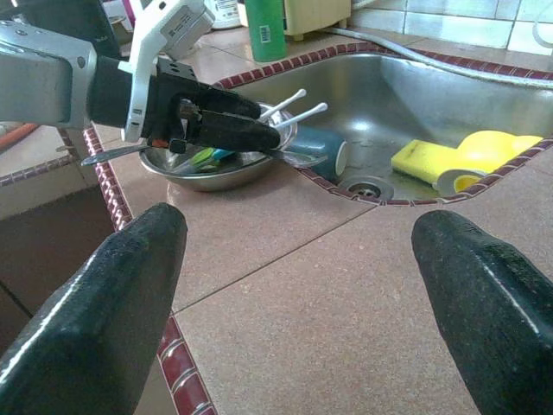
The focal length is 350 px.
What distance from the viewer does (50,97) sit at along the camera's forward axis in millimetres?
220

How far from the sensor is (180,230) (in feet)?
0.312

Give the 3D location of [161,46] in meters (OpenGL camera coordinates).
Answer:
(-0.077, 0.102, -0.228)

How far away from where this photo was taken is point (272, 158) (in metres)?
0.293

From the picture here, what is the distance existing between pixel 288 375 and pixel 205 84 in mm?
215

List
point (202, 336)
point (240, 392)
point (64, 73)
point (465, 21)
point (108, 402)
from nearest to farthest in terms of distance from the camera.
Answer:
point (108, 402) → point (240, 392) → point (202, 336) → point (64, 73) → point (465, 21)

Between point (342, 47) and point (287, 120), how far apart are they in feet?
1.312

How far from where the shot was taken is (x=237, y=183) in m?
0.295

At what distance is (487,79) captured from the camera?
44.9 cm

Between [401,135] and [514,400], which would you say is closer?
[514,400]

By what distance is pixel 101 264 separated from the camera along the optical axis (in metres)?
0.065

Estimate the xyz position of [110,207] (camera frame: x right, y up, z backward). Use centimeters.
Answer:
(-15.1, -0.5, -31.1)

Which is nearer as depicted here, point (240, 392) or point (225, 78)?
point (240, 392)

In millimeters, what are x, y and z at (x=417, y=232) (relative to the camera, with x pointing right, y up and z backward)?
(39, -8, -96)

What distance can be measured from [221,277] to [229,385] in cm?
7.0

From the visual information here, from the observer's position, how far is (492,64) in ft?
1.532

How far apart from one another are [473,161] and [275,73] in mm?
337

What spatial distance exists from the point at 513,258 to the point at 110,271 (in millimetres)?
78

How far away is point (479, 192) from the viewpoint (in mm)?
259

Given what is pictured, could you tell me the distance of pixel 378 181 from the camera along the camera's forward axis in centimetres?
55.5

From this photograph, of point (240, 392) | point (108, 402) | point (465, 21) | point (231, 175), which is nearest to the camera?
point (108, 402)

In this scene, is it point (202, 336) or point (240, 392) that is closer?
point (240, 392)

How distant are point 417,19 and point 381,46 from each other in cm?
8.0
